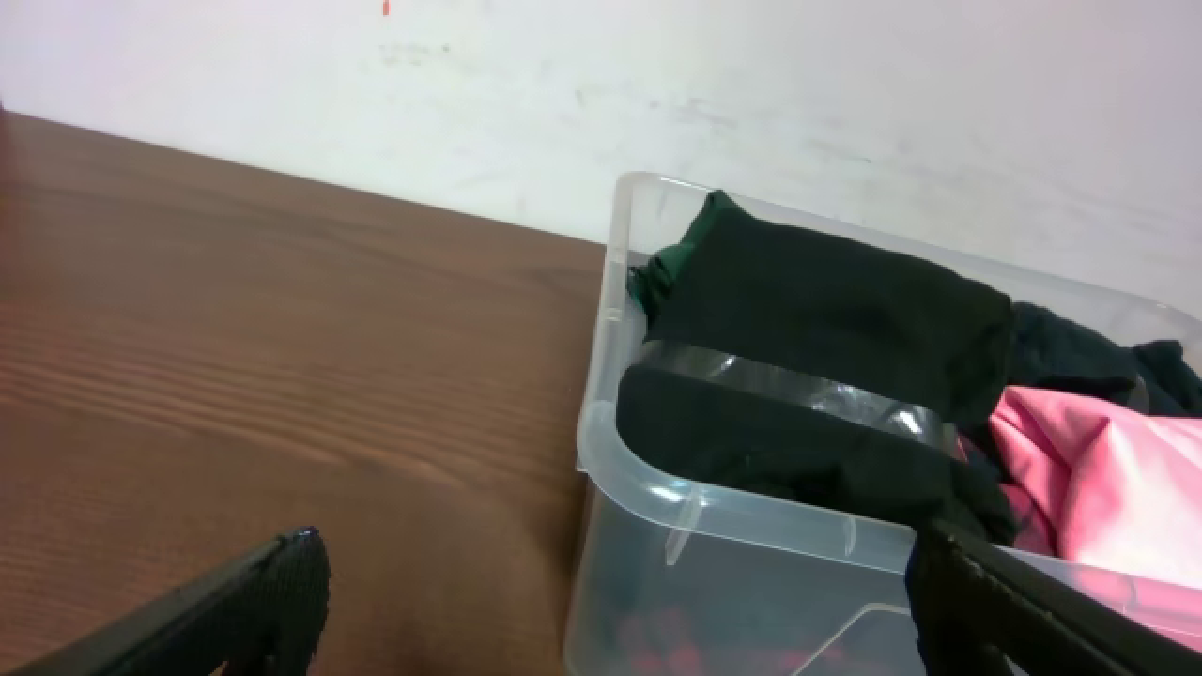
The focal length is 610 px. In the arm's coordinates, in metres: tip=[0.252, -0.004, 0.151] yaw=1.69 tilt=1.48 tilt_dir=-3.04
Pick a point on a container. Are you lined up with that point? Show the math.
Container: at (740, 583)
Where the gripper would land, going straight down: below the image
Offset right in the image ≈ 0.059 m
Offset up in the image ≈ 0.054 m
Image right, in the arm's axes = (cos(yaw), sin(yaw)) = (cos(1.69), sin(1.69)) = (-0.119, 0.993)
Image up, in the arm's axes = (-sin(yaw), cos(yaw)) = (-0.993, -0.119)
Move = offset right · image right + offset up · image up = 0.059 · (-0.119, 0.993) + 0.054 · (-0.993, -0.119) = (-0.061, 0.052) m
Target = tip + move = (0.252, -0.004) + (-0.061, 0.052) = (0.191, 0.048) m
Length of the move = √((-0.061)² + 0.052²) = 0.080 m
Lined up (within 0.02 m)? 0.080 ≥ 0.02, so no
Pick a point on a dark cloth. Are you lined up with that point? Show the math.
Dark cloth: at (823, 307)
Where the gripper would land, going straight down: below the image
Offset right in the image ≈ 0.087 m
Offset up in the image ≈ 0.142 m
Image right, in the arm's axes = (cos(yaw), sin(yaw)) = (cos(1.69), sin(1.69)) = (-0.119, 0.993)
Image up, in the arm's axes = (-sin(yaw), cos(yaw)) = (-0.993, -0.119)
Move = offset right · image right + offset up · image up = 0.087 · (-0.119, 0.993) + 0.142 · (-0.993, -0.119) = (-0.151, 0.069) m
Target = tip + move = (0.252, -0.004) + (-0.151, 0.069) = (0.101, 0.065) m
Length of the move = √((-0.151)² + 0.069²) = 0.166 m
Lined up (within 0.02 m)? 0.166 ≥ 0.02, so no
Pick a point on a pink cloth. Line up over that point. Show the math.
Pink cloth: at (1103, 462)
Where the gripper would land, going straight down: below the image
Offset right in the image ≈ 0.200 m
Offset up in the image ≈ 0.107 m
Image right, in the arm's axes = (cos(yaw), sin(yaw)) = (cos(1.69), sin(1.69)) = (-0.119, 0.993)
Image up, in the arm's axes = (-sin(yaw), cos(yaw)) = (-0.993, -0.119)
Move = offset right · image right + offset up · image up = 0.200 · (-0.119, 0.993) + 0.107 · (-0.993, -0.119) = (-0.130, 0.186) m
Target = tip + move = (0.252, -0.004) + (-0.130, 0.186) = (0.122, 0.182) m
Length of the move = √((-0.130)² + 0.186²) = 0.227 m
Lined up already (within 0.02 m)? 0.227 ≥ 0.02, so no
